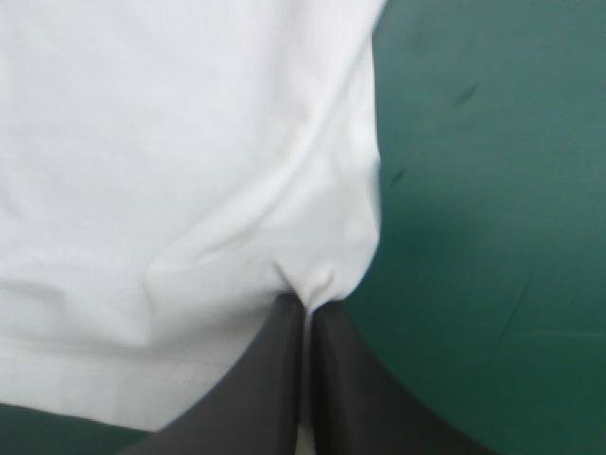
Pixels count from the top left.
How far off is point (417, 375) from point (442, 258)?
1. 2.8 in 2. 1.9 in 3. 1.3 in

2.

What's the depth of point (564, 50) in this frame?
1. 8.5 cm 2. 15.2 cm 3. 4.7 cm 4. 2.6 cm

2.

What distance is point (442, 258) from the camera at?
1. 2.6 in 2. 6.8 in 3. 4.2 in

2.

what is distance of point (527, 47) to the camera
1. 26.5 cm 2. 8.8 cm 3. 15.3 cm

3.

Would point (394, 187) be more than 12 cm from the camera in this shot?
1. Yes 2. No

1.

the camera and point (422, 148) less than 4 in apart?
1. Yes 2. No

2.

